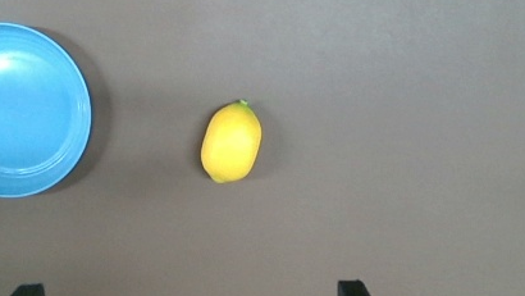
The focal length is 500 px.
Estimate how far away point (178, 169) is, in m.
0.59
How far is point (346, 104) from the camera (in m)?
0.57
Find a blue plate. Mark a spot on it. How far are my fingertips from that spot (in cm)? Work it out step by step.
Where the fingertips would meet: pixel (193, 288), depth: about 16.4 cm
Blue plate: pixel (3, 110), depth: about 57.7 cm
Ahead = object depth - fingertip depth = 57.7 - 16.4 = 41.3 cm
Right of the fingertips: about -25.0 cm
Down from the fingertips: about -5.7 cm
Distance = sqrt(ahead^2 + right^2 + down^2) = sqrt(41.3^2 + (-25.0)^2 + (-5.7)^2) = 48.6 cm
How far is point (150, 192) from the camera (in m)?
0.59
